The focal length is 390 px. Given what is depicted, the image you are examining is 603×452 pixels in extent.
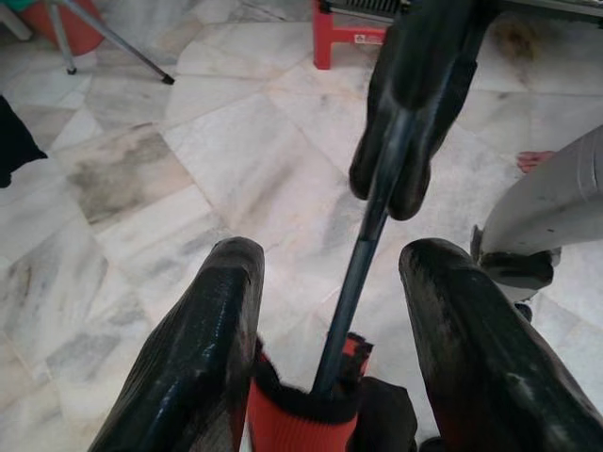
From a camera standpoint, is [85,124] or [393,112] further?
[85,124]

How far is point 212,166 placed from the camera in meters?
1.03

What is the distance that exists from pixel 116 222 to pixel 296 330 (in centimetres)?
57.7

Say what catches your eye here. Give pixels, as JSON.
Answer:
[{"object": "red collar", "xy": [301, 418]}]

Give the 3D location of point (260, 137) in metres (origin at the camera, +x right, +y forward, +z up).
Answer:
(-0.120, 1.052, 0.247)

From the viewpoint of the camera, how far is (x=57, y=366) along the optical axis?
0.90 metres

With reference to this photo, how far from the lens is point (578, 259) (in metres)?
0.80

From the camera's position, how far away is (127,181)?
1.06 metres

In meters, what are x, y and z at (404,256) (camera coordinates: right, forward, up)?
(0.027, 0.101, -0.008)

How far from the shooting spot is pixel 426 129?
0.393 ft

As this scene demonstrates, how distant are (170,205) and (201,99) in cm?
36.4

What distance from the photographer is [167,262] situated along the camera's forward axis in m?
0.94

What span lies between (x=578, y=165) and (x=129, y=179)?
41.45 inches

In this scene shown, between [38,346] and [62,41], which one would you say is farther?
[62,41]

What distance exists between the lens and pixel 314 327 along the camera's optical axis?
81.8 centimetres

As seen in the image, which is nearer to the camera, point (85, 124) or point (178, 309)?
point (178, 309)

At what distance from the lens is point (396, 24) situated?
0.12m

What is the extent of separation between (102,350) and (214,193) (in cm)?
46.3
